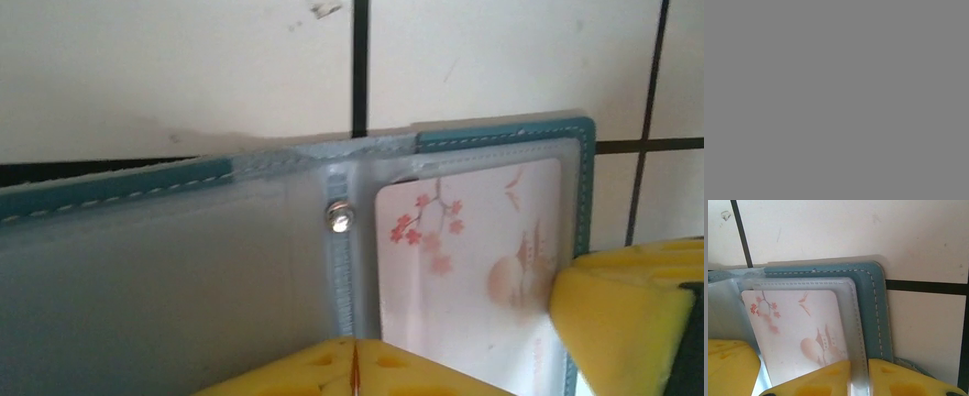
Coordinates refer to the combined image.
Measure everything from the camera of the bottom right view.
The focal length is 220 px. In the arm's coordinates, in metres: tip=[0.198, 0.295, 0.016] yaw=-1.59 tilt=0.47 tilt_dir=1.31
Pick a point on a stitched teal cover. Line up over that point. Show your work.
Stitched teal cover: pixel (874, 305)
Where the gripper would land: (860, 371)
Offset right in the picture ~ 0.005 m
Offset up in the picture ~ 0.031 m
Picture right, in the arm's axes = (cos(yaw), sin(yaw)) = (cos(-1.59), sin(-1.59)) = (-0.019, -1.000)
Picture up, in the arm's axes = (-sin(yaw), cos(yaw)) = (1.000, -0.019)
Move = offset right * picture right + offset up * picture up = 0.005 * (-0.019, -1.000) + 0.031 * (1.000, -0.019) = (0.031, -0.006) m
Goal = tip + move = (0.198, 0.295) + (0.031, -0.006) = (0.229, 0.289) m
Distance to move = sqrt(0.031**2 + (-0.006)**2) = 0.032 m
Lined up before the move (within 0.02 m)? 0.032 >= 0.02, so no
